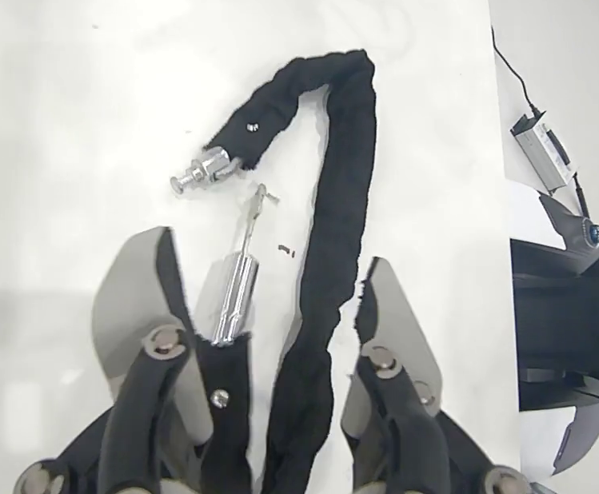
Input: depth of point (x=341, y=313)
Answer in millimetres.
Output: I'd say 244 mm.
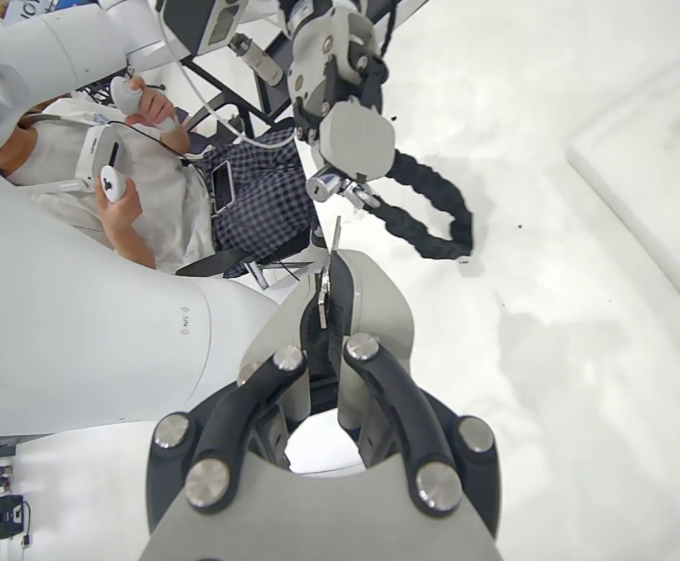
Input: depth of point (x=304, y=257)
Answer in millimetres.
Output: I'd say 995 mm.
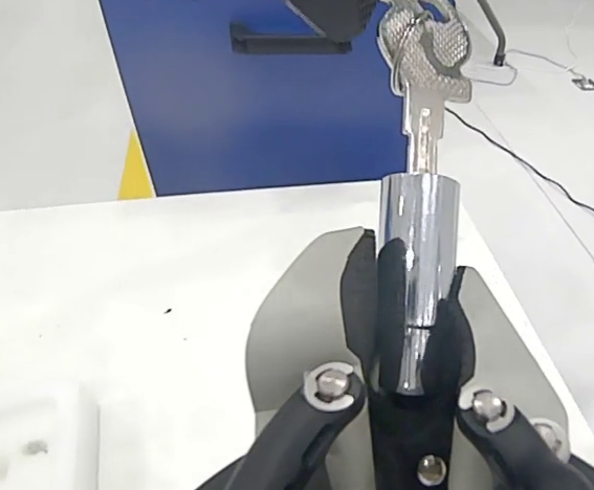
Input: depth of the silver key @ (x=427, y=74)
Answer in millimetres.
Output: I'd say 126 mm.
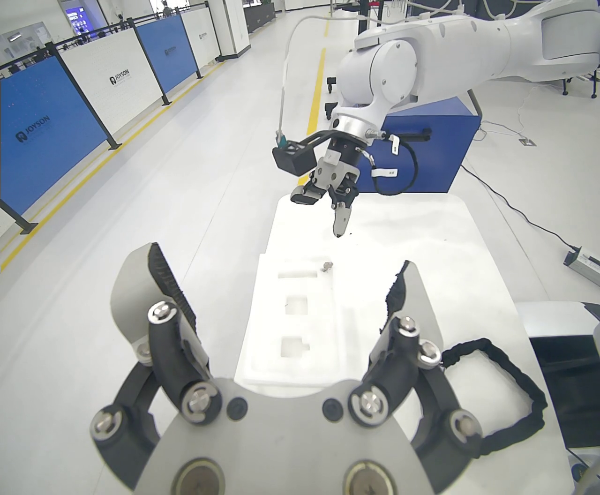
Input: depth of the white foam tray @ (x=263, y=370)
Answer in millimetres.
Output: I'd say 419 mm.
